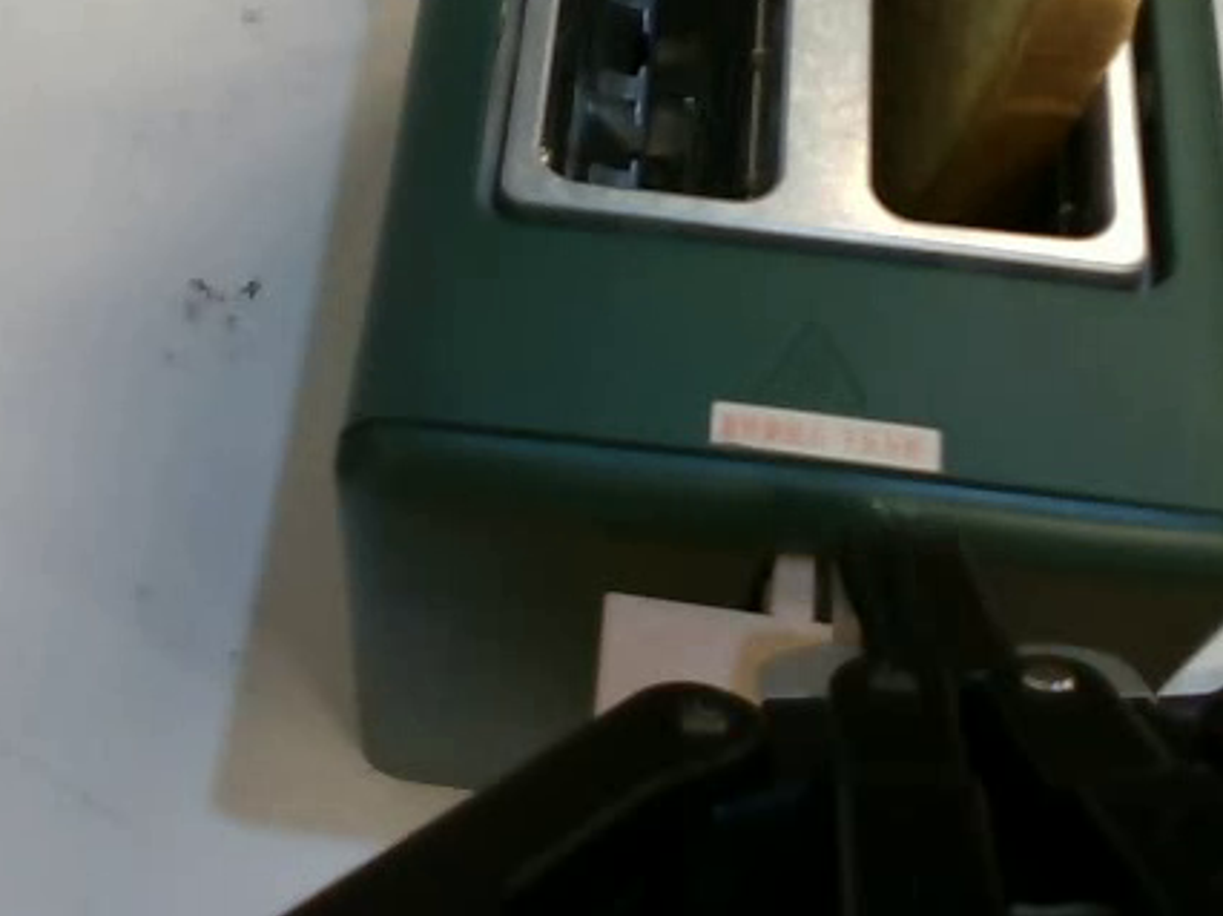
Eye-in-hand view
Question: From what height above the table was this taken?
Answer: 14.2 in

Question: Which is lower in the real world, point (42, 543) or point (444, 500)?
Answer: point (42, 543)

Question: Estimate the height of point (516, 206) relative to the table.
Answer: 6.4 in

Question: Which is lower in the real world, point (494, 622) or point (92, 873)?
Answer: point (92, 873)

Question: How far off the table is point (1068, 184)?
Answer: 5.8 in

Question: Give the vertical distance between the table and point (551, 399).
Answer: 6.4 in

